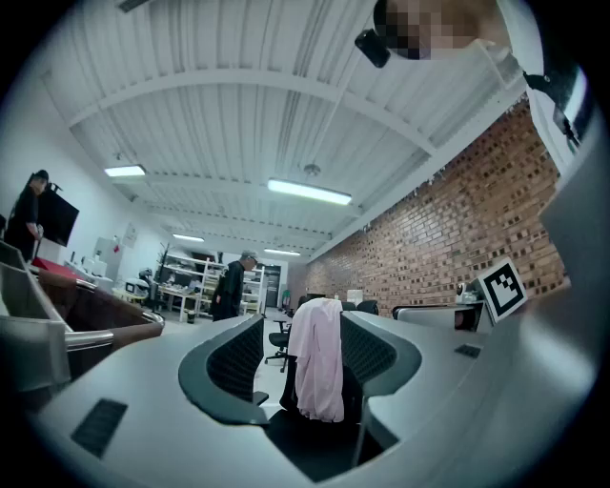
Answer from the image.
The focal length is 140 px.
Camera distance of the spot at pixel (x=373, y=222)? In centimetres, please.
It's roughly 241.3 centimetres from the lens.
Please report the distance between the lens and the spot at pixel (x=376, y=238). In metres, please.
It's 2.284 metres away.
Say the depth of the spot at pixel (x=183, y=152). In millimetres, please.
Somewhere near 1663 millimetres.
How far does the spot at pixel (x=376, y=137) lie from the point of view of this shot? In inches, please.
56.5 inches.
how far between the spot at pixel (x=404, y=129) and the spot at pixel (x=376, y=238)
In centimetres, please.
I'd say 165.2 centimetres.
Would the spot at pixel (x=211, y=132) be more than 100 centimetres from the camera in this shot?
Yep
